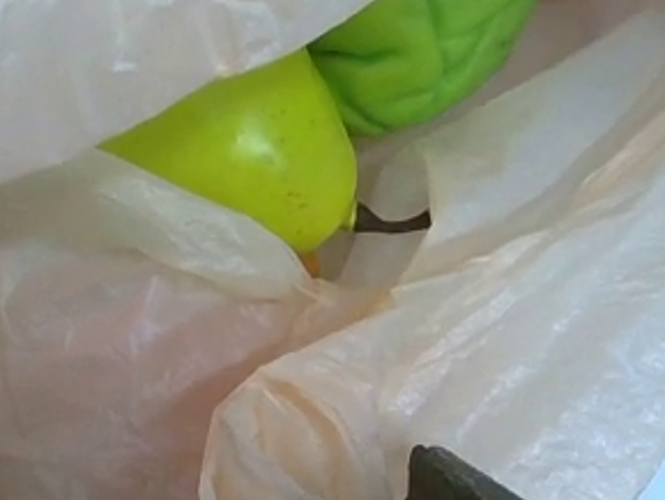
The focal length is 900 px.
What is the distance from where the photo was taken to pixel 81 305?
13.2 centimetres

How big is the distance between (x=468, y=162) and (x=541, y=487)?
6.1cm

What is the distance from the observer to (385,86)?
172mm

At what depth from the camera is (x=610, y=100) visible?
0.604 ft

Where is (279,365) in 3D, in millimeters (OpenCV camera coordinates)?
(-8, 18, 139)

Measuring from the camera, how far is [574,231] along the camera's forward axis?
167mm

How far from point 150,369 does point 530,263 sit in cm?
6.9

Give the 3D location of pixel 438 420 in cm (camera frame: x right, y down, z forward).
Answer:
(1.7, 2.8, 14.8)

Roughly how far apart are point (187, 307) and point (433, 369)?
0.139 feet

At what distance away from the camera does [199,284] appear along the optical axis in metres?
0.137

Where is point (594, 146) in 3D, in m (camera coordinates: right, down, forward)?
(0.049, -0.019, 0.179)

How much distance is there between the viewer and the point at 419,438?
0.146 meters

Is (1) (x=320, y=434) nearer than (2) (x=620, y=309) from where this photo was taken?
Yes

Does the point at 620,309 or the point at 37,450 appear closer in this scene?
the point at 37,450

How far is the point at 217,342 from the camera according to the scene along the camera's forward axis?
13.9 cm

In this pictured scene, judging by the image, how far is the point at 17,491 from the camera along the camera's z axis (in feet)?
0.462

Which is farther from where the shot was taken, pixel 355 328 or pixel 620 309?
pixel 620 309

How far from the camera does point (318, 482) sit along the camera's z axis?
0.134 metres

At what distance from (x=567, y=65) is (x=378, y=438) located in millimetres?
89

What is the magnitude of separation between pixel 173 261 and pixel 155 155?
0.017 meters
